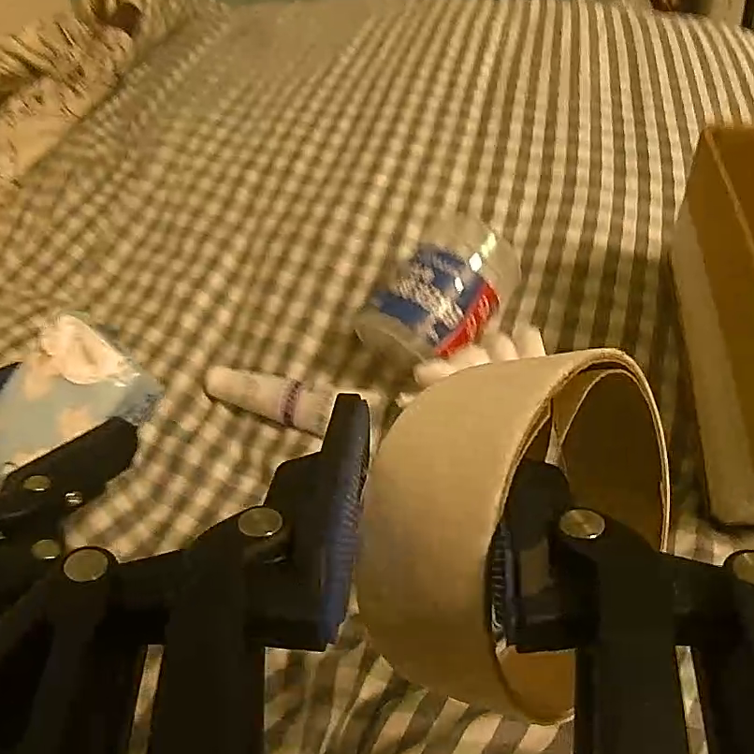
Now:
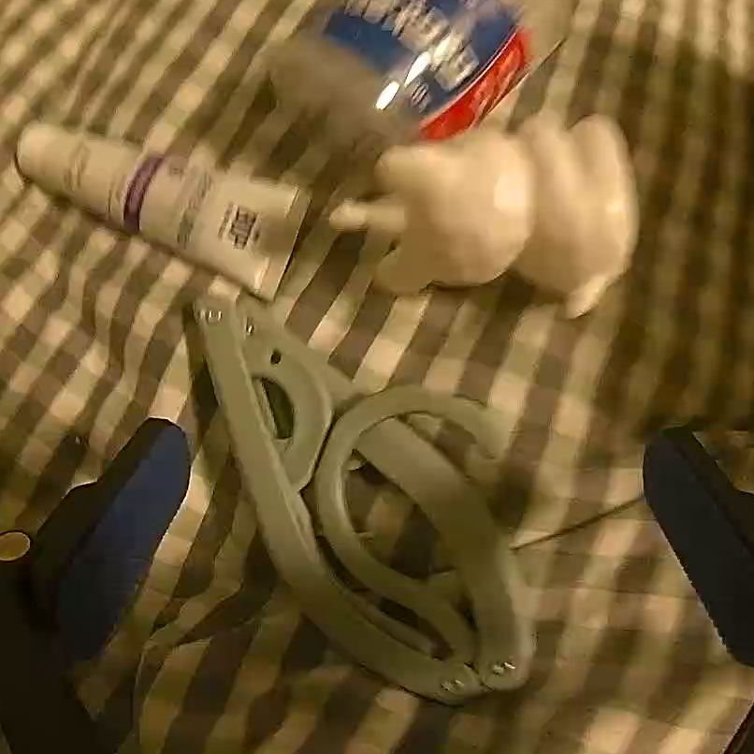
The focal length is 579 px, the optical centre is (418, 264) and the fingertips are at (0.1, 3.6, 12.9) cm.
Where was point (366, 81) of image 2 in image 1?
[405, 333]
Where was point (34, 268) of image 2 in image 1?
[227, 451]
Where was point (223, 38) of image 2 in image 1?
[322, 307]
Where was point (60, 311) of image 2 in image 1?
[247, 473]
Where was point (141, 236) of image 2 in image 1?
[294, 427]
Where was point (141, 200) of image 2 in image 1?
[293, 408]
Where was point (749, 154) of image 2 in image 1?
[659, 313]
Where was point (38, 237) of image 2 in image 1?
[227, 433]
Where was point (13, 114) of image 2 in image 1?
[197, 361]
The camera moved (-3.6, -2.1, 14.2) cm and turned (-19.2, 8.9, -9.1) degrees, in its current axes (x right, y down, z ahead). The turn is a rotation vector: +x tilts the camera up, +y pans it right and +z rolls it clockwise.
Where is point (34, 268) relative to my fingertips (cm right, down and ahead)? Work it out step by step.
In image 1: (227, 451)
Lens distortion: too large to triangulate
Estimated depth: about 17.2 cm
Right of the camera: about -13.6 cm
Down from the camera: about 0.2 cm
From the fingertips = (right, down, depth) - fingertips = (-13.6, 0.2, 17.2) - (0.1, 3.6, 12.9) = (-13.7, -3.4, 4.3) cm
Between the fingers? no
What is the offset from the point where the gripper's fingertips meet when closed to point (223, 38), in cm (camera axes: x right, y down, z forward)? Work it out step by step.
In image 1: (322, 307)
Lens distortion: too large to triangulate
Estimated depth: about 20.3 cm
Right of the camera: about -7.6 cm
Down from the camera: about -8.7 cm
From the fingertips = (right, down, depth) - fingertips = (-7.6, -8.7, 20.3) - (0.1, 3.6, 12.9) = (-7.7, -12.3, 7.4) cm
Between the fingers? no
